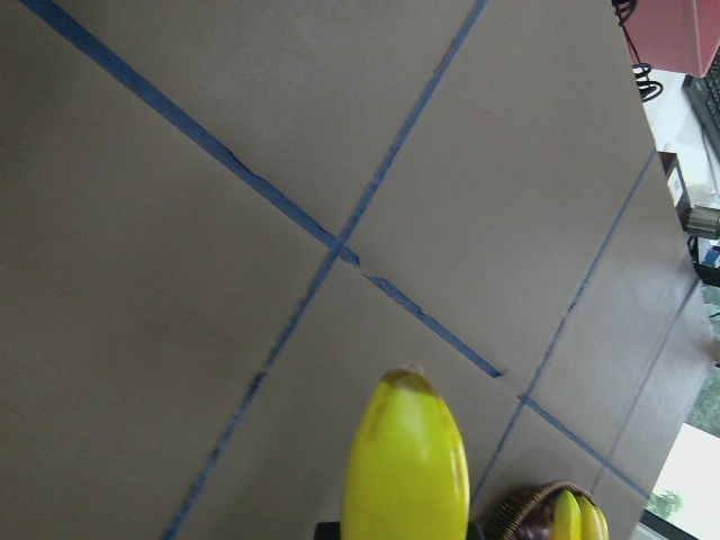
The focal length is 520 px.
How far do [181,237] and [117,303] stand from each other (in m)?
0.053

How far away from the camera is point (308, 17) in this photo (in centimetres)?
33.5

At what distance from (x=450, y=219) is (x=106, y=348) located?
1.001 ft

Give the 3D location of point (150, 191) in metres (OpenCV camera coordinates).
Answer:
(-0.121, -0.047, 0.301)

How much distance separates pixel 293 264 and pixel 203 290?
69 mm

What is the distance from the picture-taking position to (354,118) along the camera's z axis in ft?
1.249

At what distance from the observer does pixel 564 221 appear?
619mm

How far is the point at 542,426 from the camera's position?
734mm

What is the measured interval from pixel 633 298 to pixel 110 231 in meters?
0.788

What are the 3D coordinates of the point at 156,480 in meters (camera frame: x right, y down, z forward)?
(-0.138, 0.141, 0.354)

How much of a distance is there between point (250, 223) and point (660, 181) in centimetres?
68.5

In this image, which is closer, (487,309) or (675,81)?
(487,309)

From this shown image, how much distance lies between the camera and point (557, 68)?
52.7 centimetres

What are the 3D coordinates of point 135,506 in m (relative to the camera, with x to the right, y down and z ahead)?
(-0.150, 0.156, 0.349)

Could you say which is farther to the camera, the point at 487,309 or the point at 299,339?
the point at 487,309

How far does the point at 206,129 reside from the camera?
1.023ft

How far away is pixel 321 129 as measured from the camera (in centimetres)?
36.4

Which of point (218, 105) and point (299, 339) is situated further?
point (299, 339)

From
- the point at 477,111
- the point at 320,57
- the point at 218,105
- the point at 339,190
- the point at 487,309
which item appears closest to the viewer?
the point at 218,105

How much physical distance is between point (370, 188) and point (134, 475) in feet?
0.856

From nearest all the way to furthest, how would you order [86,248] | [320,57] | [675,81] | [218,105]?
1. [86,248]
2. [218,105]
3. [320,57]
4. [675,81]

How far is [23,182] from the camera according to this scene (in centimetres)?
25.9

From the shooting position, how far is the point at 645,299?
86.4 centimetres
